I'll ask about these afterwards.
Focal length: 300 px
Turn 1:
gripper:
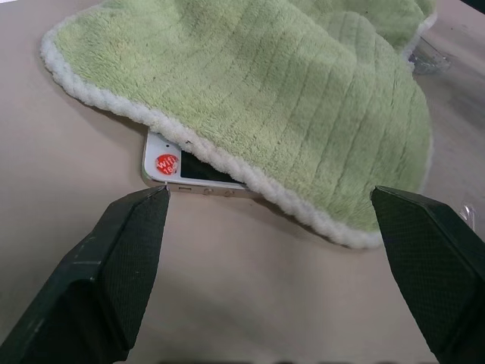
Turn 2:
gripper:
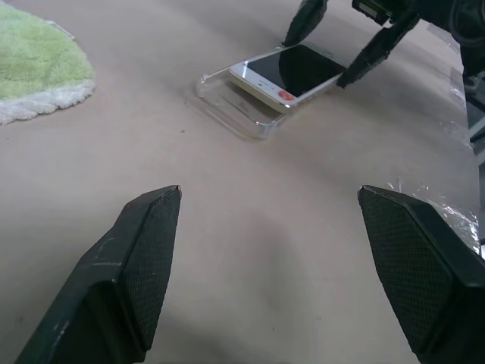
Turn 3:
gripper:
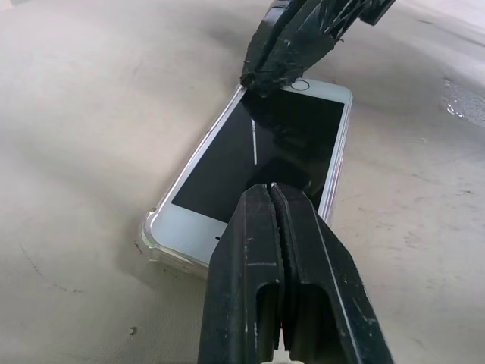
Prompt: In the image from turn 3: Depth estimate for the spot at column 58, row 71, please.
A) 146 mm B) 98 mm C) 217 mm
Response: A

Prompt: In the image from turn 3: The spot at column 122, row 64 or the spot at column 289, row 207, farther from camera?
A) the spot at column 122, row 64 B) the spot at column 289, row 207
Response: A

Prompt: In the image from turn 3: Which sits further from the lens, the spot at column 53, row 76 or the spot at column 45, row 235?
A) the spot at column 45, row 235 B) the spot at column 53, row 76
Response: B

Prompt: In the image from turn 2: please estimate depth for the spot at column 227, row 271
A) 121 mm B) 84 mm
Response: A

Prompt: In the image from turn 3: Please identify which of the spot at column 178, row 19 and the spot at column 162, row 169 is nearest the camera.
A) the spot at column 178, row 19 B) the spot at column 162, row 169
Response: B

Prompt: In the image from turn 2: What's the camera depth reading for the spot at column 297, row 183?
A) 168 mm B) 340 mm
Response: A

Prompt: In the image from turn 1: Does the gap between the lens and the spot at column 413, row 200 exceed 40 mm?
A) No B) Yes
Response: B

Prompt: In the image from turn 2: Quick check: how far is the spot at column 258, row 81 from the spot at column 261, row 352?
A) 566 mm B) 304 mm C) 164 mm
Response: C

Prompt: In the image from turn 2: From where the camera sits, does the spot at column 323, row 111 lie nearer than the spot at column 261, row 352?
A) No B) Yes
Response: A

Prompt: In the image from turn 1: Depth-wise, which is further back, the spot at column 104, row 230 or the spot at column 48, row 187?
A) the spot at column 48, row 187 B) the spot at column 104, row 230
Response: A

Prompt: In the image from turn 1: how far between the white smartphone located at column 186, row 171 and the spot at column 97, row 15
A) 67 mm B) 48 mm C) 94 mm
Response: C

